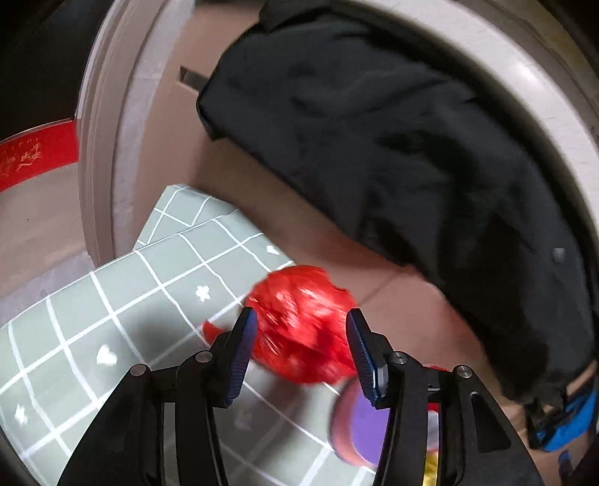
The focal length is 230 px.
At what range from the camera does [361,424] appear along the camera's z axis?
133mm

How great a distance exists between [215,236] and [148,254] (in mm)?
75

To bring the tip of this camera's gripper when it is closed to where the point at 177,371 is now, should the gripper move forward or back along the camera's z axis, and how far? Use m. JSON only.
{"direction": "back", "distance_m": 0.064}

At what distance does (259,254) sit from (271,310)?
99 millimetres

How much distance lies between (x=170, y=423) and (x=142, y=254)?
0.14 meters

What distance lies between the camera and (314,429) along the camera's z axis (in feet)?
0.47

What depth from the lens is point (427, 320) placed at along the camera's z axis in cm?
21.1

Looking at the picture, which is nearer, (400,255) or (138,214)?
(400,255)

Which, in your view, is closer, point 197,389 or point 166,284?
point 197,389

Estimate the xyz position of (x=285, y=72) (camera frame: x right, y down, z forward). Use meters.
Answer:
(-0.013, -0.153, 0.151)

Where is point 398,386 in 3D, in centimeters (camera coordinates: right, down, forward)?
(3.3, 4.5, 6.3)

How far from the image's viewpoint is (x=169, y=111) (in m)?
0.29

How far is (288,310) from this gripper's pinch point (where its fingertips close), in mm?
20

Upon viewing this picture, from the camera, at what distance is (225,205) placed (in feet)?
0.92

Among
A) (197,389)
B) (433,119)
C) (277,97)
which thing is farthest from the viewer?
(277,97)

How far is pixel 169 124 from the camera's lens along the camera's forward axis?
295mm

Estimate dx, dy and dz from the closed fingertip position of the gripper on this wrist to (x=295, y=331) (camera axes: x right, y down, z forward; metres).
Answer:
(-0.003, 0.017, 0.014)

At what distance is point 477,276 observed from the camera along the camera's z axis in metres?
0.16

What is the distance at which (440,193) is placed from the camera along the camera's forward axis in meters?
0.15

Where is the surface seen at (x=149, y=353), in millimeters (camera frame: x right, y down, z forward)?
(-103, 70, 122)

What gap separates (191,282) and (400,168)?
0.627 feet

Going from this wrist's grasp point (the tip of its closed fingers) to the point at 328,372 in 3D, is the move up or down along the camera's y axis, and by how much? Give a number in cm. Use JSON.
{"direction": "down", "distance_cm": 5.0}

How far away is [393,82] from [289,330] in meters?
0.20

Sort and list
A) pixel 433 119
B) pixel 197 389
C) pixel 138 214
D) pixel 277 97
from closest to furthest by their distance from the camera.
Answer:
pixel 197 389, pixel 433 119, pixel 277 97, pixel 138 214

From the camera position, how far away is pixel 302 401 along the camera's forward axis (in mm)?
157

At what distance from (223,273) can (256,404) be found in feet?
0.39

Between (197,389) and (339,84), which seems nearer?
(197,389)
